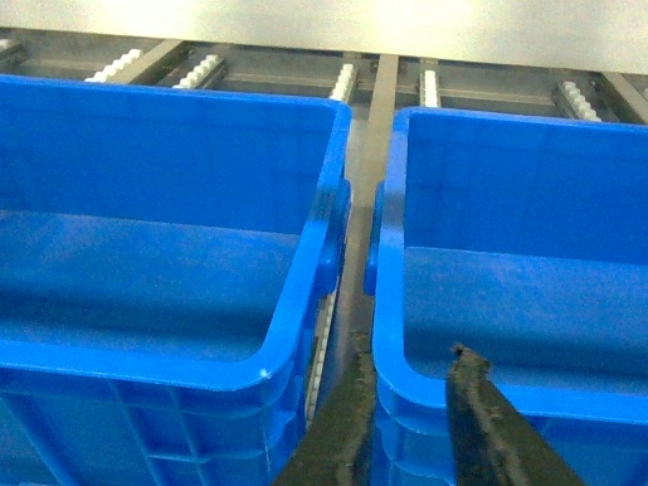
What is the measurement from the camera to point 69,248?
0.553 meters

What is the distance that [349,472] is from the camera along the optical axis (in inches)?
2.60

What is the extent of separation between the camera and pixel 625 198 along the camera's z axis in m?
0.477

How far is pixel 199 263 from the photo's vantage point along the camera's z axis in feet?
1.746

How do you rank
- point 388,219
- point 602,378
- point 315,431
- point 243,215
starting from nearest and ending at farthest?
point 315,431
point 388,219
point 602,378
point 243,215

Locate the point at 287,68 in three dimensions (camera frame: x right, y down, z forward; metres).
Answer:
(-0.078, -0.377, 1.103)

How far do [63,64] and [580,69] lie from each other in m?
1.130

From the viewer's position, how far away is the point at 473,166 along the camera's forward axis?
48.1 centimetres

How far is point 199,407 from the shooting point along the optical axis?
0.802ft

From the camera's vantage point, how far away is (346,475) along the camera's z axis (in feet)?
0.215

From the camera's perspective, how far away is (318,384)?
39.2 cm

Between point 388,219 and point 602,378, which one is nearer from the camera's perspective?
point 388,219

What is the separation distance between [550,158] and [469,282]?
14.5 cm

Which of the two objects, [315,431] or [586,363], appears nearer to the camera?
[315,431]

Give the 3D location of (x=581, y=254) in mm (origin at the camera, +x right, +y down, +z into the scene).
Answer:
(279, 13, 524)

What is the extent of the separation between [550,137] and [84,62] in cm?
107.8

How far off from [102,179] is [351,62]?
673mm
